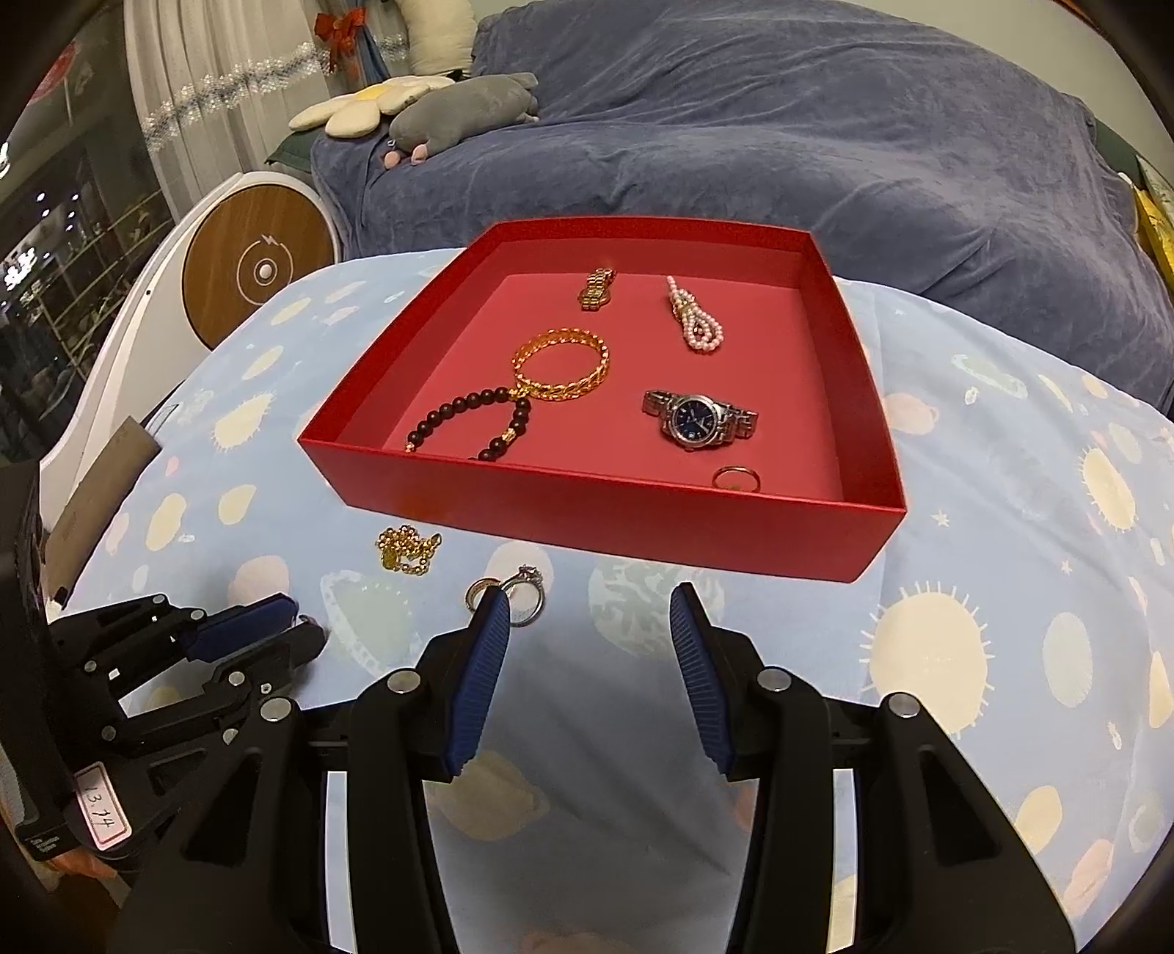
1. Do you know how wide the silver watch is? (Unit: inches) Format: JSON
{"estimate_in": 1.0}
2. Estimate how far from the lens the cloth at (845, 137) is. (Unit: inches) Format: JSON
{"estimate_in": 26.0}
